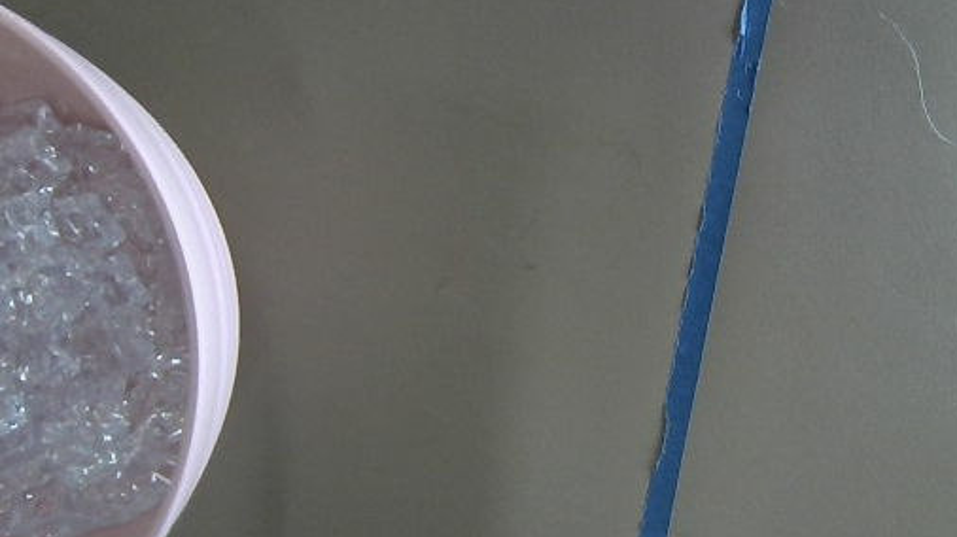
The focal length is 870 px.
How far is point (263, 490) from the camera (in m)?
0.322
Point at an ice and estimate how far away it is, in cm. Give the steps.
Position in the image: (95, 329)
Opposite edges: (94, 129), (94, 530)
Size in the image = 530 - 129 = 401 px
Physical size: about 12.7 cm
Distance = focal length * physical size / size in the image = 870 * 12.7 / 401 = 27.6 cm
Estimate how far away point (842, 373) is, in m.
0.318
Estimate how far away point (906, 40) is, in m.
0.308
